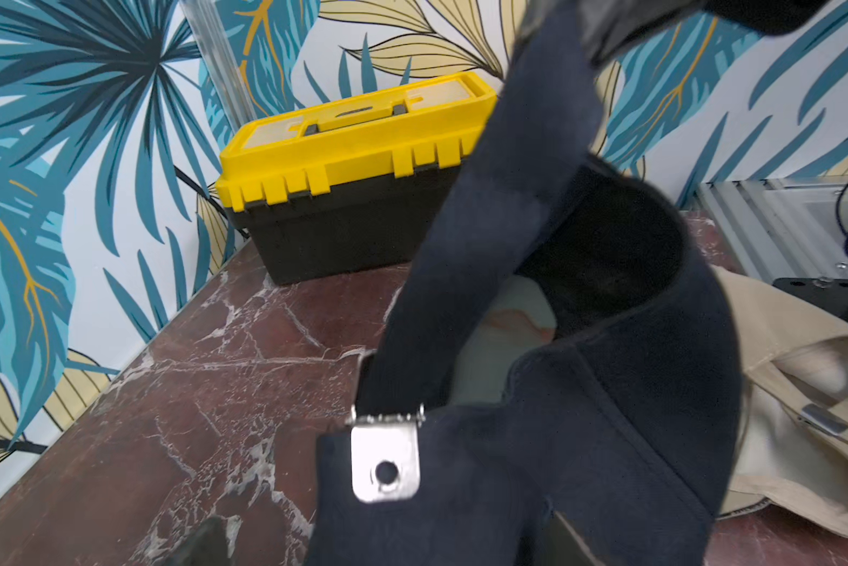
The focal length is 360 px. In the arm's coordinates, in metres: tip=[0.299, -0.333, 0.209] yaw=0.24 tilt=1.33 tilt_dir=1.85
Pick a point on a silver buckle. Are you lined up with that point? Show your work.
Silver buckle: pixel (386, 460)
Where the gripper would land if it went straight down: (385, 528)
Offset right in the image ≈ 0.005 m
Offset up in the image ≈ 0.005 m
Image right, in the arm's axes = (cos(yaw), sin(yaw)) = (cos(0.24), sin(0.24)) = (0.971, 0.238)
Image up, in the arm's axes = (-sin(yaw), cos(yaw)) = (-0.238, 0.971)
Move = offset right * image right + offset up * image up = 0.005 * (0.971, 0.238) + 0.005 * (-0.238, 0.971) = (0.004, 0.006) m
Target = tip + move = (0.299, -0.333) + (0.004, 0.006) = (0.303, -0.327) m
Distance to move = sqrt(0.004^2 + 0.006^2) = 0.007 m
Lined up (within 0.02 m)? 0.007 < 0.02, so yes
